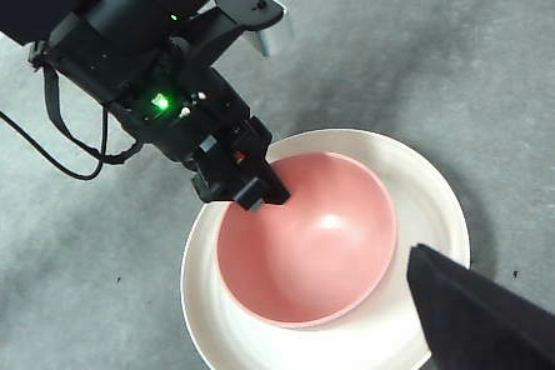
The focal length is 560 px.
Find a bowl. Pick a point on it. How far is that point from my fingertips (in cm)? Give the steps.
Where the fingertips would meet: pixel (205, 263), depth ≈ 12.3 cm
Bowl: pixel (304, 255), depth ≈ 40.4 cm
Ahead = object depth - fingertip depth = 40.4 - 12.3 = 28.1 cm
Right of the fingertips ≈ 7.3 cm
Down from the fingertips ≈ 6.2 cm
Straight-line distance = √(ahead² + right² + down²) = √(28.1² + 7.3² + 6.2²) = 29.7 cm
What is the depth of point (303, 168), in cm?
39.2
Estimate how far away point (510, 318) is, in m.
0.089
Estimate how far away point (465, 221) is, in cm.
36.9
